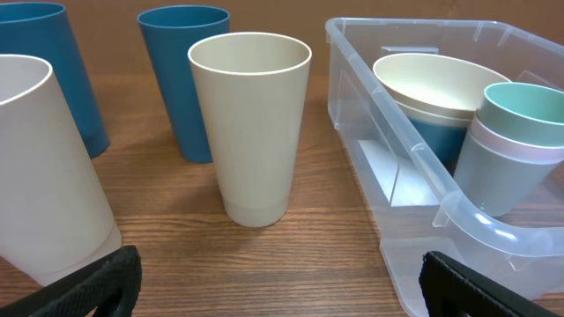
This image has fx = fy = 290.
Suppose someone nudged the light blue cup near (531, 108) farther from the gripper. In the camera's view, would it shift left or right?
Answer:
right
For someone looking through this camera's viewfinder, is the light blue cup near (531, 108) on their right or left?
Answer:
right
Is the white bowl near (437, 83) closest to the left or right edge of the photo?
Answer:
right
